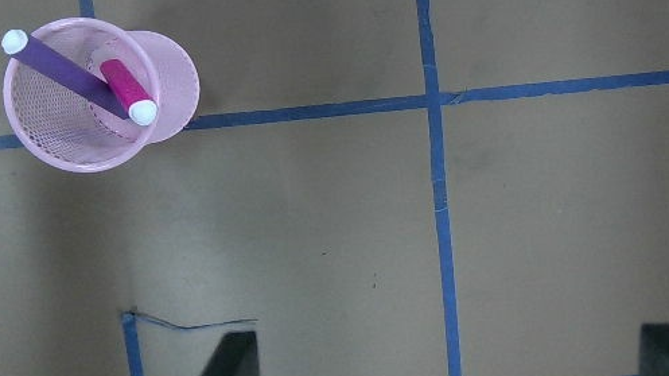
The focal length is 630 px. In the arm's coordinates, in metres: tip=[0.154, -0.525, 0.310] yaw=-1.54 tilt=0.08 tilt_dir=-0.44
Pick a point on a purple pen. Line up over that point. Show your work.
Purple pen: pixel (53, 64)
Where the gripper would land: (401, 174)
Gap right in the image ≈ -0.191 m
Gap up in the image ≈ 0.082 m
Image right, in the arm's axes = (cos(yaw), sin(yaw)) = (cos(-1.54), sin(-1.54)) = (0.031, -1.000)
Image up, in the arm's axes = (-sin(yaw), cos(yaw)) = (1.000, 0.031)
Move = gap right * image right + gap up * image up = -0.191 * (0.031, -1.000) + 0.082 * (1.000, 0.031) = (0.076, 0.194) m
New position = tip + move = (0.154, -0.525) + (0.076, 0.194) = (0.230, -0.331) m
Distance to move = sqrt(0.076^2 + 0.194^2) = 0.208 m
Lined up before the move (within 0.02 m)? 0.208 >= 0.02, so no
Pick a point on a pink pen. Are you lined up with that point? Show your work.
Pink pen: pixel (125, 90)
Where the gripper would land: (401, 174)
Gap right in the image ≈ -0.165 m
Gap up in the image ≈ 0.067 m
Image right, in the arm's axes = (cos(yaw), sin(yaw)) = (cos(-1.54), sin(-1.54)) = (0.031, -1.000)
Image up, in the arm's axes = (-sin(yaw), cos(yaw)) = (1.000, 0.031)
Move = gap right * image right + gap up * image up = -0.165 * (0.031, -1.000) + 0.067 * (1.000, 0.031) = (0.062, 0.167) m
New position = tip + move = (0.154, -0.525) + (0.062, 0.167) = (0.216, -0.358) m
Distance to move = sqrt(0.062^2 + 0.167^2) = 0.178 m
Lined up (within 0.02 m)? 0.178 >= 0.02, so no
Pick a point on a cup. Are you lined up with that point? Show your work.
Cup: pixel (166, 88)
Where the gripper would land: (401, 174)
Gap right in the image ≈ -0.152 m
Gap up in the image ≈ 0.069 m
Image right, in the arm's axes = (cos(yaw), sin(yaw)) = (cos(-1.54), sin(-1.54)) = (0.031, -1.000)
Image up, in the arm's axes = (-sin(yaw), cos(yaw)) = (1.000, 0.031)
Move = gap right * image right + gap up * image up = -0.152 * (0.031, -1.000) + 0.069 * (1.000, 0.031) = (0.064, 0.154) m
New position = tip + move = (0.154, -0.525) + (0.064, 0.154) = (0.218, -0.371) m
Distance to move = sqrt(0.064^2 + 0.154^2) = 0.167 m
Lined up (within 0.02 m)? 0.167 >= 0.02, so no
